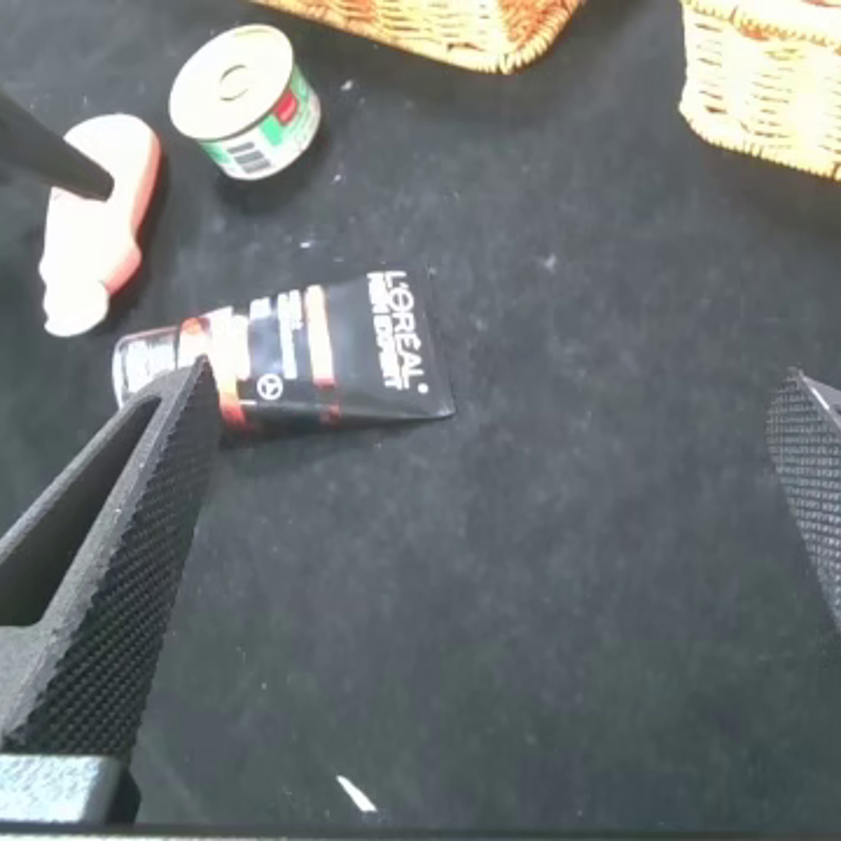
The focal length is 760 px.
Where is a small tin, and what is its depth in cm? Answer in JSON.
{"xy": [246, 108], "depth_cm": 35.0}
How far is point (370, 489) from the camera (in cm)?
30.3
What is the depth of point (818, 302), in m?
0.261
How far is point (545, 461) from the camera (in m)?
0.279
